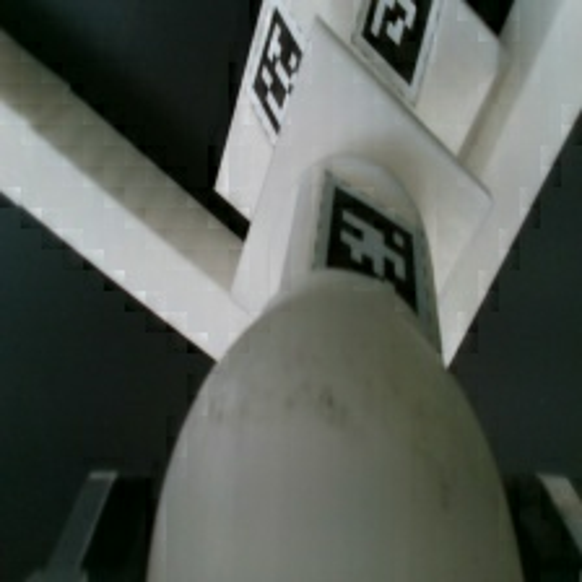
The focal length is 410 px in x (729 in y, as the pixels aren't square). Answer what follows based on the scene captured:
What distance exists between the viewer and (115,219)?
159 millimetres

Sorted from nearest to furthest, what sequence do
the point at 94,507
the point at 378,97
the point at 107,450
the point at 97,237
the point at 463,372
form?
1. the point at 94,507
2. the point at 378,97
3. the point at 97,237
4. the point at 463,372
5. the point at 107,450

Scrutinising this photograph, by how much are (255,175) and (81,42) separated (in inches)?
3.08

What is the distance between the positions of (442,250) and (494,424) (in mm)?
126

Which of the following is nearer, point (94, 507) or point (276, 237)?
point (94, 507)

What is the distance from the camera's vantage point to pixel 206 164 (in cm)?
18.4

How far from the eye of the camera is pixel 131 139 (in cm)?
18.2

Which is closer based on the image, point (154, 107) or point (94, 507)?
point (94, 507)

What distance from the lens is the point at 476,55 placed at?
0.15 meters

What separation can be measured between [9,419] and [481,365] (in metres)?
0.26

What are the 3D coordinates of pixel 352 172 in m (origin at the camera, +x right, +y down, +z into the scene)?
(0.015, -0.017, 0.109)

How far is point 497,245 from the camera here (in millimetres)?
153

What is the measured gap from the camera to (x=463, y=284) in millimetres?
160

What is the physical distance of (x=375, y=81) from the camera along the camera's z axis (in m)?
0.11

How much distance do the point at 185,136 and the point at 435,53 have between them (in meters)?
0.10

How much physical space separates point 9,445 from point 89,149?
5.65 inches

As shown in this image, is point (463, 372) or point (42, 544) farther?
point (42, 544)

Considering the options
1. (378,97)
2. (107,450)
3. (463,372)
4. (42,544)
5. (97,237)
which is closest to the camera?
(378,97)

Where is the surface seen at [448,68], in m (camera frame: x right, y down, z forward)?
(0.055, -0.044, 0.148)

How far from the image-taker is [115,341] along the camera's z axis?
214mm

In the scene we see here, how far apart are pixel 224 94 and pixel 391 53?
72 mm

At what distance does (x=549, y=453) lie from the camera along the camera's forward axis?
221 mm

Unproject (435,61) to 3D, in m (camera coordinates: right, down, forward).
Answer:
(0.050, -0.045, 0.146)
